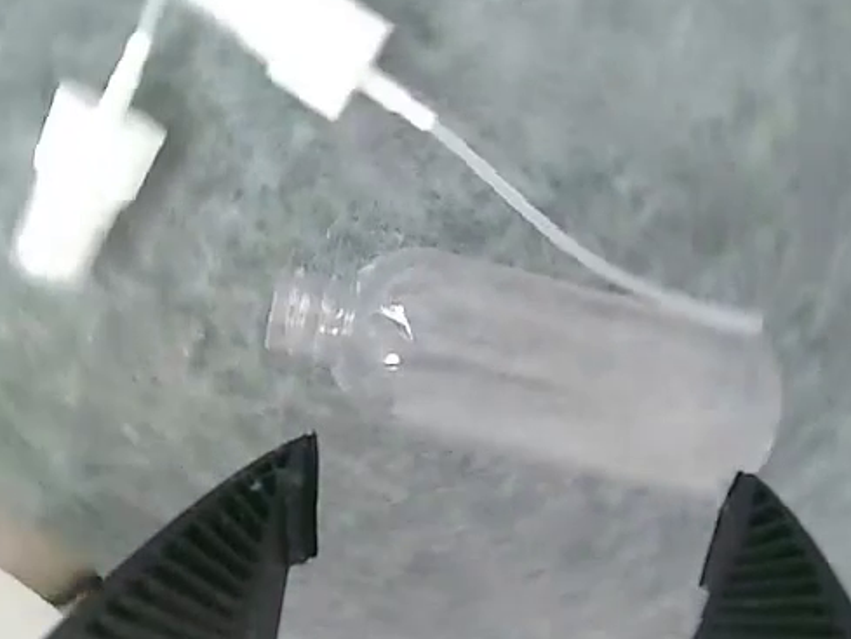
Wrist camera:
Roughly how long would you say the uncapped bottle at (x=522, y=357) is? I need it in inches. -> My estimate is 5.5 inches.
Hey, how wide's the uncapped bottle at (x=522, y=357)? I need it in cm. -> Probably around 5.0 centimeters.
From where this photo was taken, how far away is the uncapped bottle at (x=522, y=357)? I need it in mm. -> The uncapped bottle at (x=522, y=357) sits about 205 millimeters away.
